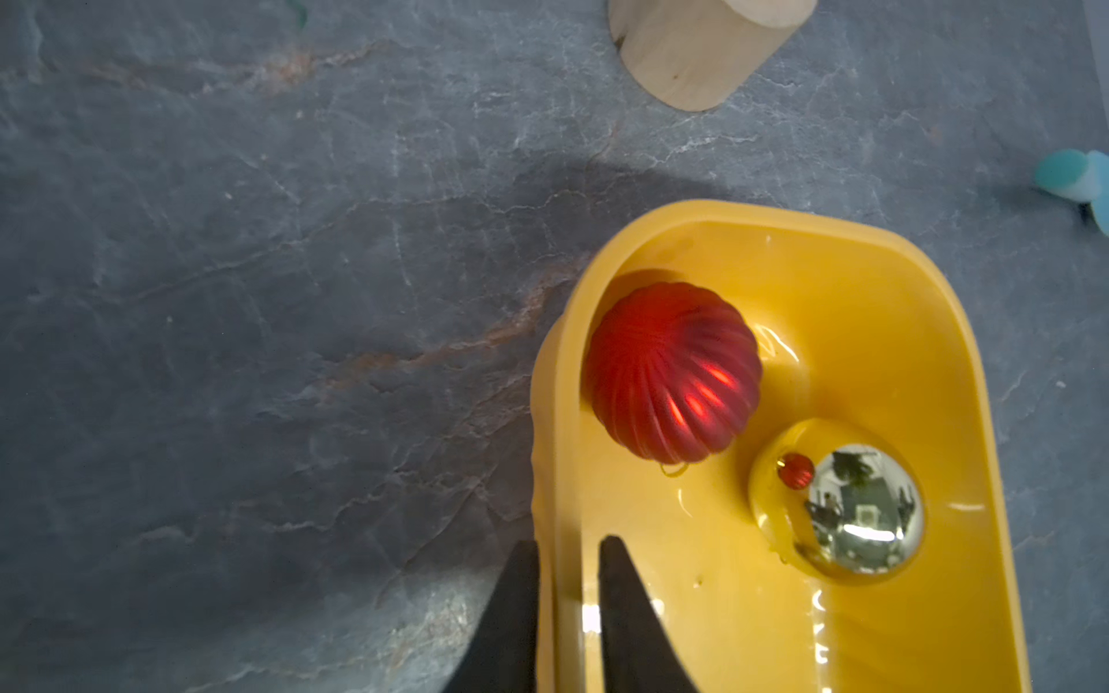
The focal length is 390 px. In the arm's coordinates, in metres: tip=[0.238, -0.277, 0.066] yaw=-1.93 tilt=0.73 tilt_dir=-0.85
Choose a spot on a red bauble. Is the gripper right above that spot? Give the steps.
Red bauble: at (672, 359)
Where the gripper would land: (508, 513)
Offset right in the image ~ 0.035 m
Offset up in the image ~ 0.048 m
Image right, in the arm's axes = (cos(yaw), sin(yaw)) = (cos(-1.93), sin(-1.93)) = (-0.352, -0.936)
Image up, in the arm's axes = (-sin(yaw), cos(yaw)) = (0.936, -0.352)
Move = offset right * image right + offset up * image up = 0.035 * (-0.352, -0.936) + 0.048 * (0.936, -0.352) = (0.033, -0.050) m
Target = tip + move = (0.238, -0.277) + (0.033, -0.050) = (0.271, -0.327) m
Length of the move = sqrt(0.033**2 + (-0.050)**2) = 0.060 m
Lined up (within 0.02 m)? 0.060 >= 0.02, so no
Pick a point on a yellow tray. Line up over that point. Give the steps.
Yellow tray: at (849, 306)
Where the gripper would land: (508, 513)
Offset right in the image ~ 0.120 m
Offset up in the image ~ 0.071 m
Image right, in the arm's axes = (cos(yaw), sin(yaw)) = (cos(-1.93), sin(-1.93)) = (-0.352, -0.936)
Image up, in the arm's axes = (-sin(yaw), cos(yaw)) = (0.936, -0.352)
Move = offset right * image right + offset up * image up = 0.120 * (-0.352, -0.936) + 0.071 * (0.936, -0.352) = (0.024, -0.137) m
Target = tip + move = (0.238, -0.277) + (0.024, -0.137) = (0.262, -0.414) m
Length of the move = sqrt(0.024**2 + (-0.137)**2) = 0.139 m
Lined up already (within 0.02 m)? 0.139 >= 0.02, so no
